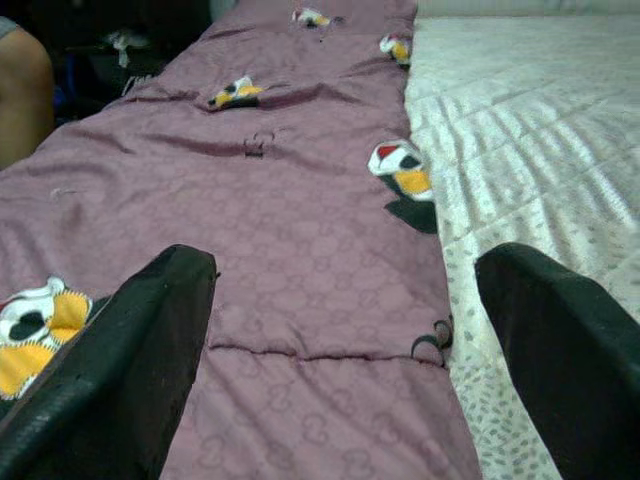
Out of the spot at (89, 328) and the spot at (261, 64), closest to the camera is the spot at (89, 328).
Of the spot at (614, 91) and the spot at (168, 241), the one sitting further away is the spot at (614, 91).
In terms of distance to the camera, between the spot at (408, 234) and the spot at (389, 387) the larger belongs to the spot at (408, 234).
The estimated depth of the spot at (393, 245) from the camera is 30 cm.
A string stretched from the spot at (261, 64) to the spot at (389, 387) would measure 65 cm.
